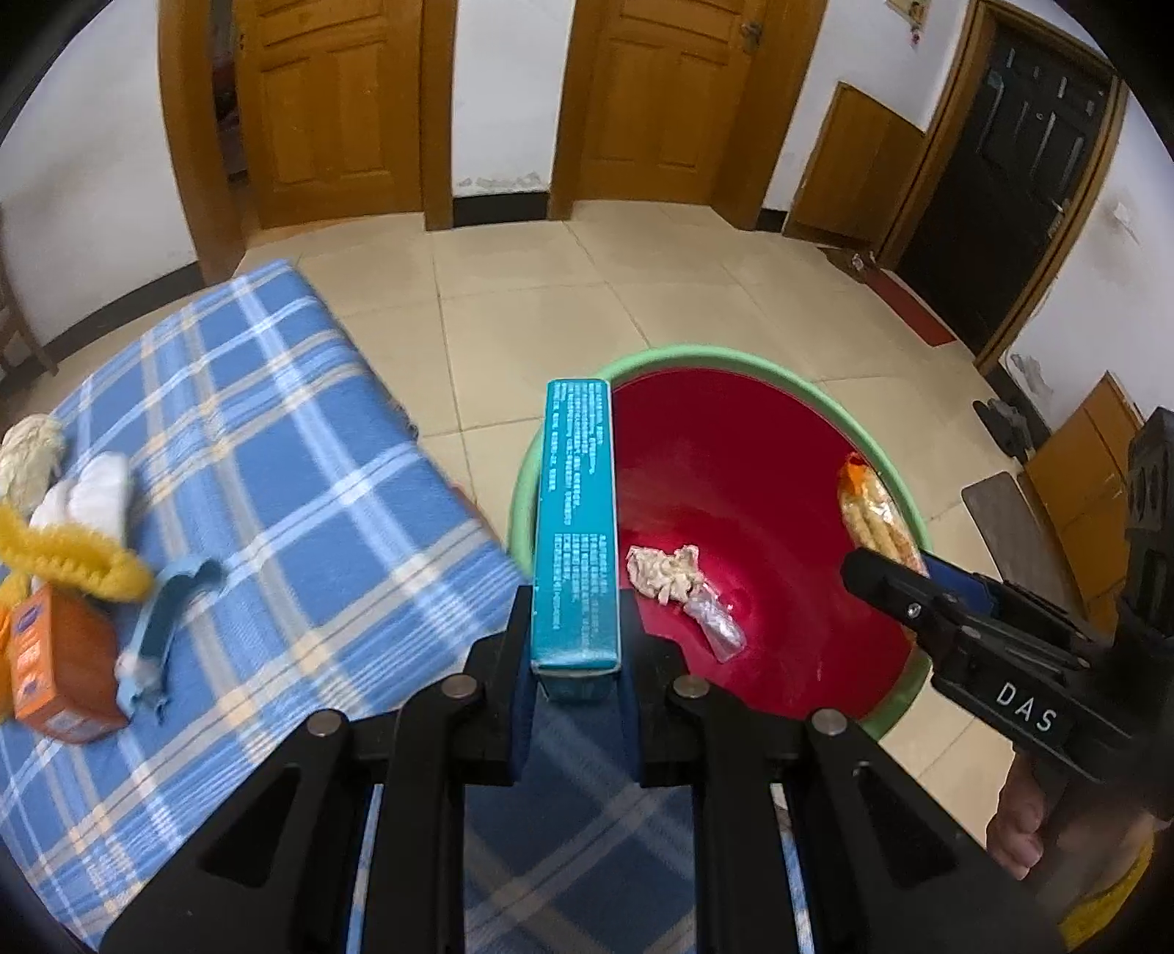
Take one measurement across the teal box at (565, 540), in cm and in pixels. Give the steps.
Actual size ≈ 2.0 cm
Endpoints: (535, 540), (617, 540)
Size in the image = 617 - 535 = 82 px
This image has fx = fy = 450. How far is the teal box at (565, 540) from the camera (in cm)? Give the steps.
Distance from the camera = focal length * actual size / size in the image = 450 * 2.0 / 82 = 11.0 cm
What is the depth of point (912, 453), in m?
1.055
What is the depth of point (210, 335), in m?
0.205
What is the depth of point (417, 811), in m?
0.048
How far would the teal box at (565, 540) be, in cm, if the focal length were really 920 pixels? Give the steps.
Distance from the camera = focal length * actual size / size in the image = 920 * 2.0 / 82 = 22.4 cm
